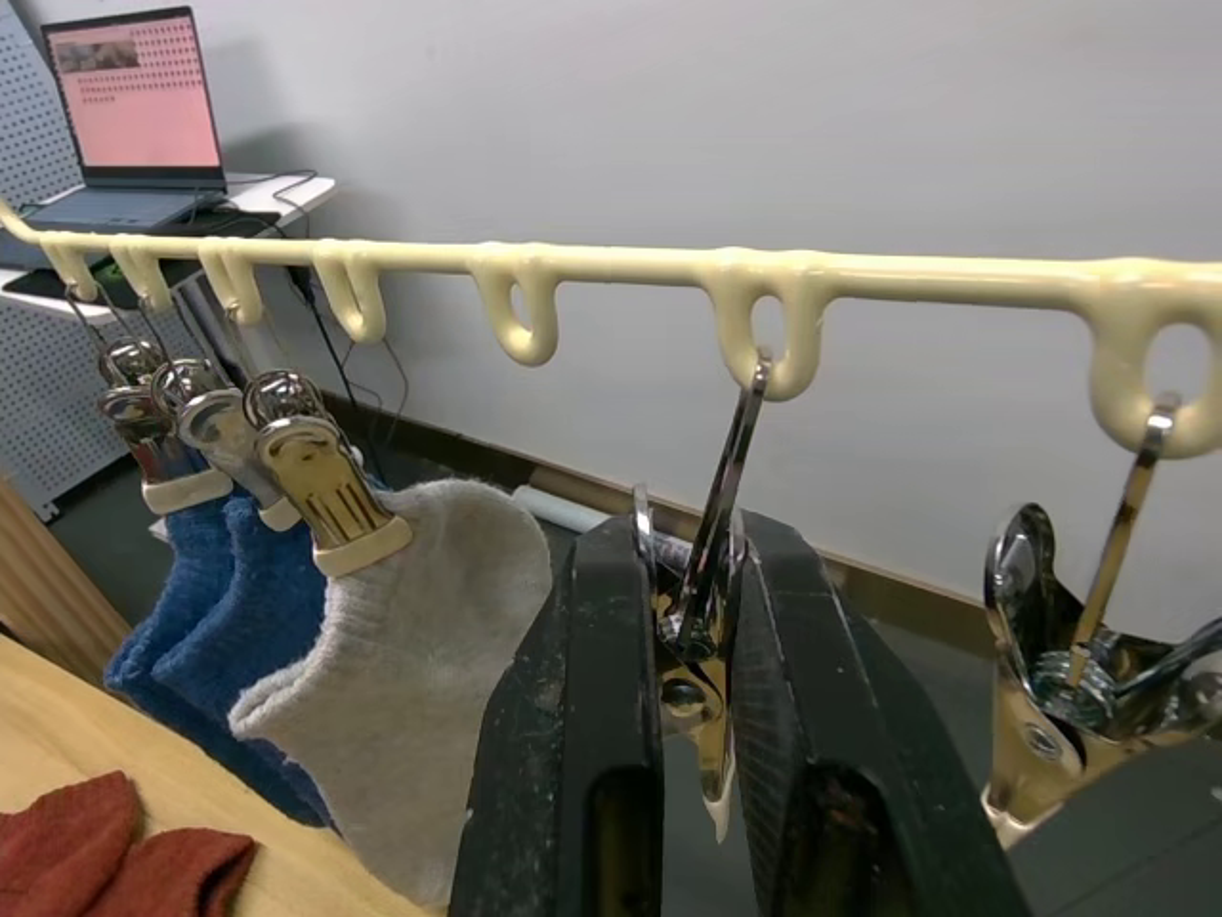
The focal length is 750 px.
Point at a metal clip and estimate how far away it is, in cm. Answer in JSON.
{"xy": [302, 447], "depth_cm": 15.0}
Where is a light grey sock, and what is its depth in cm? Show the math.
Location: (379, 711)
Opposite edges: (332, 813), (536, 522)
Size in the image = √((536 − 332)² + (813 − 522)²) = 355 px
Physical size ≈ 8.5 cm
Distance = focal length × physical size ÷ size in the image = 750 × 8.5 ÷ 355 = 18.0 cm
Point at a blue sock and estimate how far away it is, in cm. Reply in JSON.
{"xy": [201, 572], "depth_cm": 19.7}
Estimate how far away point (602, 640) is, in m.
0.071
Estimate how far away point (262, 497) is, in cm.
17.5
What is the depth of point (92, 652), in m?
0.453
